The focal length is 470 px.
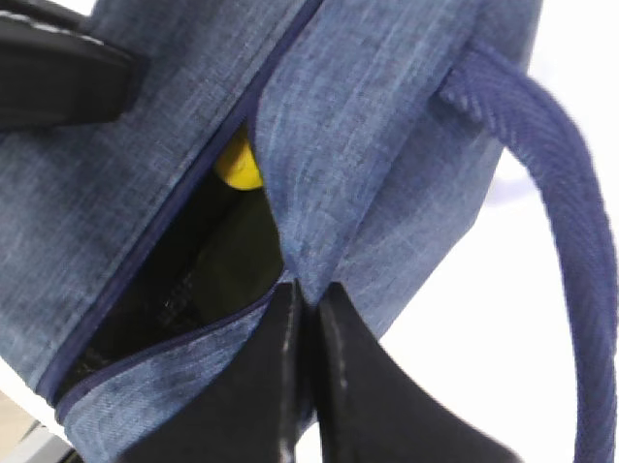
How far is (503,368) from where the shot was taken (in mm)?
309

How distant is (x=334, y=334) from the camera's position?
91 millimetres

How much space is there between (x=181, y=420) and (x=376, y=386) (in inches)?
1.14

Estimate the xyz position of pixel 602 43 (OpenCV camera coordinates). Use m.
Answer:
(0.191, -0.123, 0.307)

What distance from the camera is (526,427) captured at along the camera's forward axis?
306 mm

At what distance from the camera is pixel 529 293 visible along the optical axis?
30.9 centimetres

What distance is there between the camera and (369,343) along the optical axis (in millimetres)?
88

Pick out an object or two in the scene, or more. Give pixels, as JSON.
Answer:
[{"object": "lemon", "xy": [238, 165]}]

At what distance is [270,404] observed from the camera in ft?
0.23

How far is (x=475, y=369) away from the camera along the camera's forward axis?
12.26 inches

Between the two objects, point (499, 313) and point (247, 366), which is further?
point (499, 313)

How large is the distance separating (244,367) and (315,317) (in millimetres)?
26

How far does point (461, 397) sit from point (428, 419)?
0.27 m

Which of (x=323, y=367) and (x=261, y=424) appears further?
(x=323, y=367)

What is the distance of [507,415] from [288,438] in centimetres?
29.0

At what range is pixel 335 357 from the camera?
0.275ft

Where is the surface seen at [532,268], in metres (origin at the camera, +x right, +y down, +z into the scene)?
(0.143, 0.024, 0.309)

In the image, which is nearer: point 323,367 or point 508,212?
point 323,367
